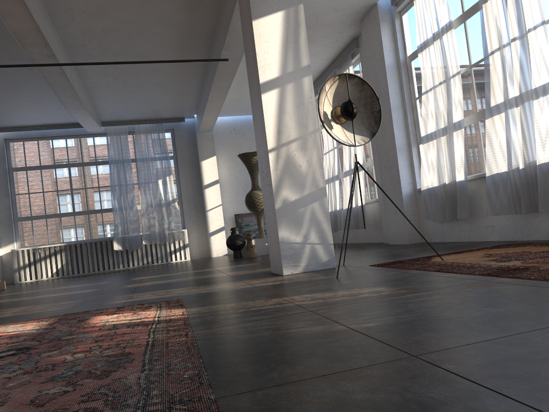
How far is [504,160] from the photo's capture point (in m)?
5.43

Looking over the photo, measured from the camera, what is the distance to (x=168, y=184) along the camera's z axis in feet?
42.8

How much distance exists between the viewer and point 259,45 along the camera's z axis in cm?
500

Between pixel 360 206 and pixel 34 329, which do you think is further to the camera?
pixel 360 206

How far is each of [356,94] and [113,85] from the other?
702 cm

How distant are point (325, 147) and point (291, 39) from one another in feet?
21.3

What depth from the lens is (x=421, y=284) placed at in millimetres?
3038

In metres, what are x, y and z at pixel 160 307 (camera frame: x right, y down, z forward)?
(-0.99, 0.67, 3.50)

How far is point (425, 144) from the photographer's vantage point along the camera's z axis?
7065 millimetres

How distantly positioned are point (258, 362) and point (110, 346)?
94 cm

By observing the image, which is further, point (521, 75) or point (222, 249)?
point (222, 249)

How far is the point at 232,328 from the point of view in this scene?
2.35 metres

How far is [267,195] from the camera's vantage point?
523 cm

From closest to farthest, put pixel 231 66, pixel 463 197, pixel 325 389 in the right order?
pixel 325 389
pixel 463 197
pixel 231 66

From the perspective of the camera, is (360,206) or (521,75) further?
(360,206)

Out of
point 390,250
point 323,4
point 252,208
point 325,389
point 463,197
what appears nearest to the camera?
point 325,389

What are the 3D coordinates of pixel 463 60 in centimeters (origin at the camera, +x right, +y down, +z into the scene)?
(226, -209, 636)

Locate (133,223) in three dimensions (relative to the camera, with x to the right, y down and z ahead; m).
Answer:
(-4.25, 0.20, 12.51)

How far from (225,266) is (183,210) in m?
6.08

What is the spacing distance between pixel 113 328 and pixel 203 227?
10853 millimetres

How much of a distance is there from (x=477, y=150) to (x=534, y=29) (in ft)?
5.55

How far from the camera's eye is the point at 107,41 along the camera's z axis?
26.0 ft

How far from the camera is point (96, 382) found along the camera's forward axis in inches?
64.6
